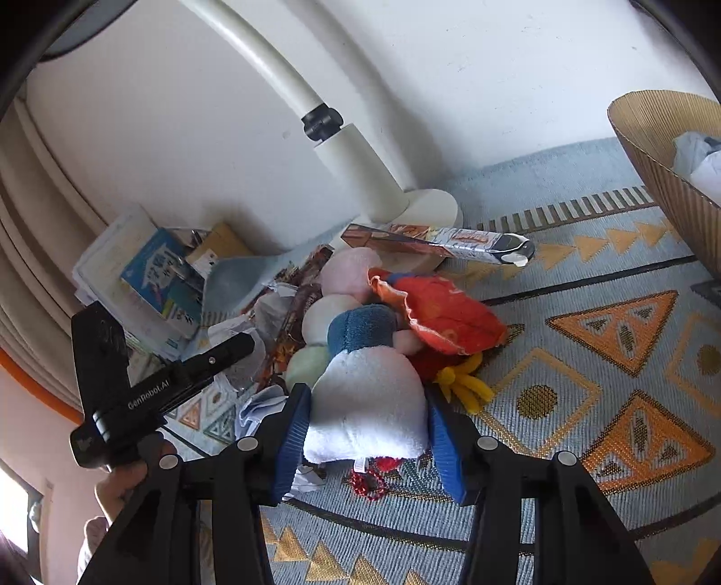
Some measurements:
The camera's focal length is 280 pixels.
Measure how far the spot at pixel (288, 158) and the plush toy at pixel (367, 401) are from each other.
1. 1108 mm 2. 211 mm 3. 637 mm 4. 366 mm
Answer: 4
Tell me the distance from the viewpoint to the spot at pixel (470, 159).
1. 103 mm 2. 65 mm 3. 165 mm 4. 263 mm
Answer: 4
What's the camera's distance to the plush toy at pixel (367, 401)?
1. 100 mm 2. 57 mm 3. 177 mm
Answer: 1
How far does the camera sit from the spot at pixel (487, 280)?
1. 165 mm 2. 336 mm
Answer: 1
How far is the spot at pixel (412, 114) from where the picture was taken?
1. 245 mm 2. 522 mm
Answer: 1
Now determine: the spot at pixel (308, 153) or the spot at pixel (280, 265), which is farther from the camera?
1. the spot at pixel (308, 153) 2. the spot at pixel (280, 265)
Answer: 2
Give me the range from the camera to the spot at pixel (494, 110).
1. 207 mm 2. 361 mm
Answer: 1
